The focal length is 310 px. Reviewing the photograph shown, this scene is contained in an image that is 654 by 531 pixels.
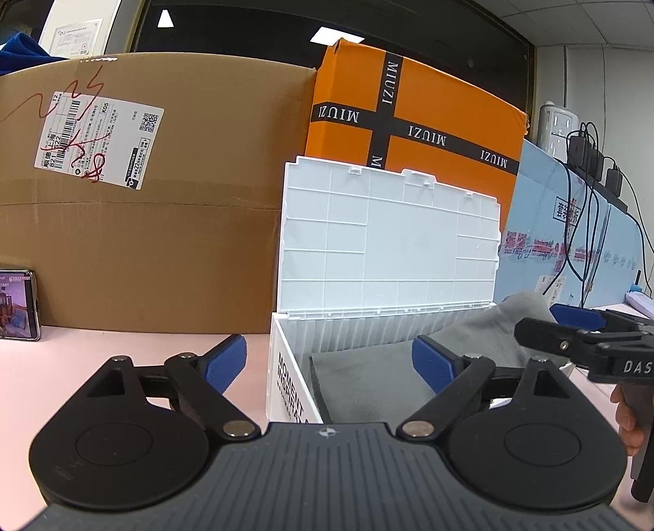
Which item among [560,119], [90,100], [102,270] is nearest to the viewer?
[90,100]

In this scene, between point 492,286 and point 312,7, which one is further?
point 312,7

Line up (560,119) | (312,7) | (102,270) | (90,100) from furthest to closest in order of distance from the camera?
(312,7), (560,119), (102,270), (90,100)

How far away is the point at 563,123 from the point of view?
5.248 ft

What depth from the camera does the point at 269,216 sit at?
0.924 ft

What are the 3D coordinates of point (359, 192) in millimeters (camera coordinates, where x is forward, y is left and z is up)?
(205, -22, 50)

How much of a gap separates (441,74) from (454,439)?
253 millimetres

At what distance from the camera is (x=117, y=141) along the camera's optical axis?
20.8cm

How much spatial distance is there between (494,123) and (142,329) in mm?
410

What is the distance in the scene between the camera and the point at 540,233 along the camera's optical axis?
1.232ft

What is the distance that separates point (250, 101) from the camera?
0.237m

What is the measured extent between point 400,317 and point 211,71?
0.263 meters

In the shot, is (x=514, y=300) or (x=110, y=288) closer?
(x=514, y=300)

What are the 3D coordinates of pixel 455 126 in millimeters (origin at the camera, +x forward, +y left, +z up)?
(222, -108, 118)

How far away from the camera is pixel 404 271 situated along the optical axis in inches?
8.68

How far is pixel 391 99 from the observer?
204mm

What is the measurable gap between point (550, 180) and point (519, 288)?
17.3 cm

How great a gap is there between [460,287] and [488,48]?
3712 mm

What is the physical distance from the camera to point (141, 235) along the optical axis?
247 mm

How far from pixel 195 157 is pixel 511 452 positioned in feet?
0.923

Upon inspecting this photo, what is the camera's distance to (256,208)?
0.275m

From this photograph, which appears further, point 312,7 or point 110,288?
point 312,7

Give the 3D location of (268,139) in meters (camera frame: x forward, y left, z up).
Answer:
(0.254, 0.053, 0.114)
